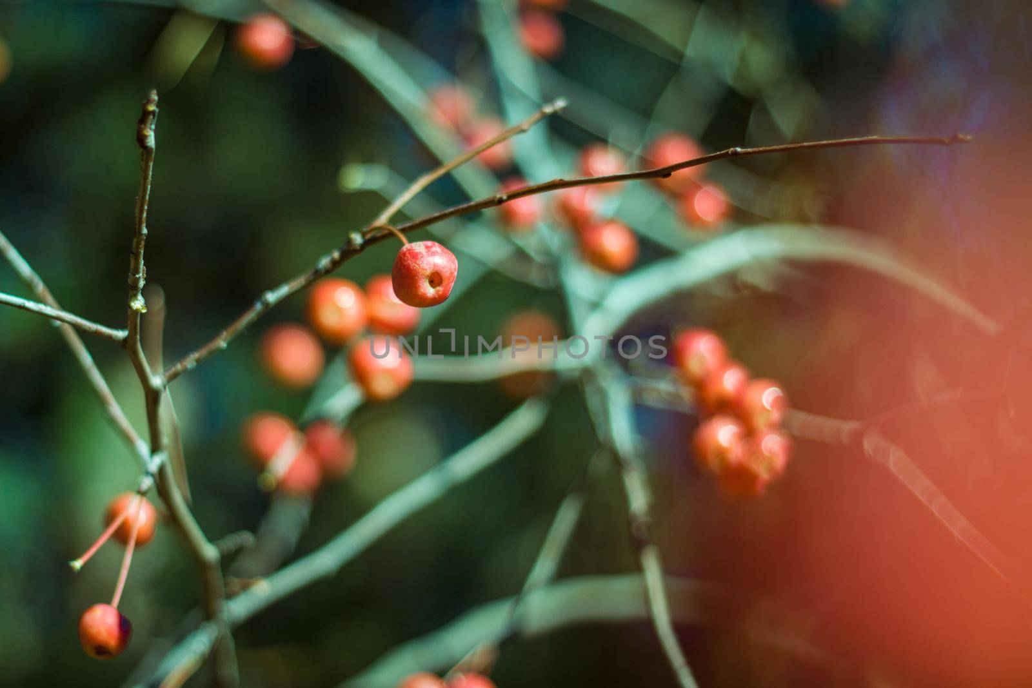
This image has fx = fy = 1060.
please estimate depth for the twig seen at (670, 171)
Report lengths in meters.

0.135

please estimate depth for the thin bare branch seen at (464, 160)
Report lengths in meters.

0.151

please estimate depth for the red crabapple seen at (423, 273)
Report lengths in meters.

0.152

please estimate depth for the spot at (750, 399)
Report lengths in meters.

0.226

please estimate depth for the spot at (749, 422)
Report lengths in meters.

0.224

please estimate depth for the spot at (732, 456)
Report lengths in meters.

0.218

